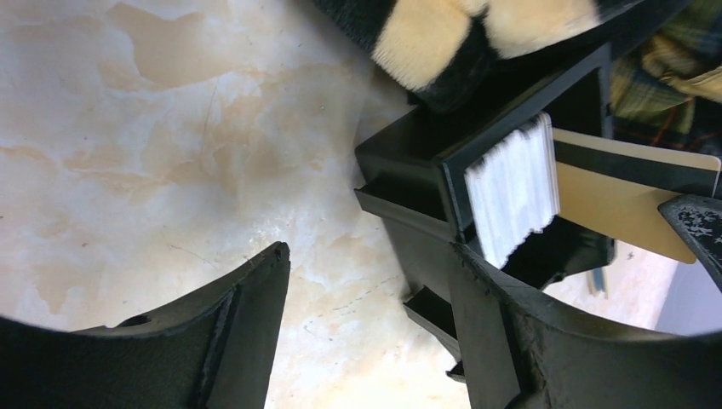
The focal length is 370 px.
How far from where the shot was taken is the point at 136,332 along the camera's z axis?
61 mm

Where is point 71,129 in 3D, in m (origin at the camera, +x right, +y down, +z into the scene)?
(-0.105, -0.027, 0.129)

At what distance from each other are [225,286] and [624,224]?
0.554 ft

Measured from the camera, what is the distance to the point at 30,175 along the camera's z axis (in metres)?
0.12

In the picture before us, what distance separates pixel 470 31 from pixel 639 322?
0.61m

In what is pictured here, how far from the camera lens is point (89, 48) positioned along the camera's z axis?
0.13m

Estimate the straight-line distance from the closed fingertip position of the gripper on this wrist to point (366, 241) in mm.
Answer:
68

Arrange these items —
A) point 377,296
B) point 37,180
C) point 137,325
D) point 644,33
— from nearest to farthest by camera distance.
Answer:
point 137,325, point 37,180, point 644,33, point 377,296

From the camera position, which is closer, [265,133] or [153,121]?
[153,121]

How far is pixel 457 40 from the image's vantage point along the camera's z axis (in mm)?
150

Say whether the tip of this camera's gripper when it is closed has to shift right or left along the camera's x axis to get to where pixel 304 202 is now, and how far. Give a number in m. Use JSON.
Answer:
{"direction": "left", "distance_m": 0.032}

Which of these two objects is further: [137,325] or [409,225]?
[409,225]

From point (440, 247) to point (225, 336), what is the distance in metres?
0.10

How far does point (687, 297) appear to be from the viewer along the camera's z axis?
649mm

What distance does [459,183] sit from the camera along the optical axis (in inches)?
5.41

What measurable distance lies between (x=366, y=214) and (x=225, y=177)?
0.269 feet

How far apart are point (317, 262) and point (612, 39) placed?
184 millimetres

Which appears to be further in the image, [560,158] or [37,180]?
[560,158]

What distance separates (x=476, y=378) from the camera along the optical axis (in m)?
0.11

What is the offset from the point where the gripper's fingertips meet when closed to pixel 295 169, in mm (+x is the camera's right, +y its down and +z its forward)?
(-35, -37, 32)

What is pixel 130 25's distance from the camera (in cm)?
13.2

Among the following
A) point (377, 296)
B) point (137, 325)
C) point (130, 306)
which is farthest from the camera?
point (377, 296)

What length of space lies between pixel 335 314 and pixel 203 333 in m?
0.15

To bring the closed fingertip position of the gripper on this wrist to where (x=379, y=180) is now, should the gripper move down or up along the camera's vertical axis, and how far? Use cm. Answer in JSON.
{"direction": "up", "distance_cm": 3.1}

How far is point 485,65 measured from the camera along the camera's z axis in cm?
17.4

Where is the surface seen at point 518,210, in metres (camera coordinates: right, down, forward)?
(0.068, 0.003, 0.164)

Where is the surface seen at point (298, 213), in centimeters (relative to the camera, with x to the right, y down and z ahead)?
(-3.5, 0.5, 18.8)
